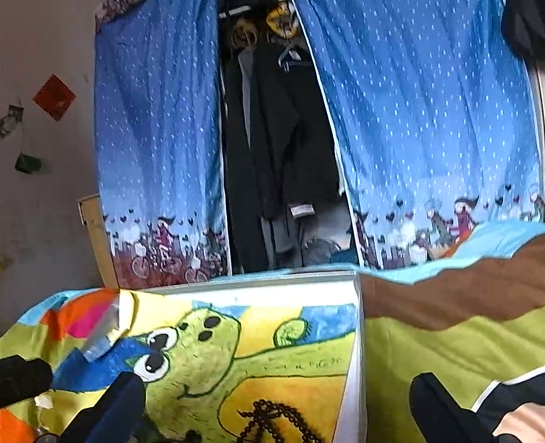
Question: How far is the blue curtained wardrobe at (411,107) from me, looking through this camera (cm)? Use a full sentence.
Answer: The blue curtained wardrobe at (411,107) sits 83.9 cm from the camera.

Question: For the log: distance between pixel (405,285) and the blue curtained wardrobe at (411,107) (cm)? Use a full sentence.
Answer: A straight line from pixel (405,285) to the blue curtained wardrobe at (411,107) would be 67.4 cm long.

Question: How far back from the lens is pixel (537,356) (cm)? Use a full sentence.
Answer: Pixel (537,356) appears at a camera distance of 20.6 cm.

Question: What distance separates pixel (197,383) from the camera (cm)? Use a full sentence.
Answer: From the lens, pixel (197,383) is about 29.2 cm away.

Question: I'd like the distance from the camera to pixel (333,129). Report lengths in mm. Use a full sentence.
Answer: Relative to the camera, pixel (333,129) sits at a depth of 914 mm.

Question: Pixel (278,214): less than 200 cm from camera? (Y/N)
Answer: Y

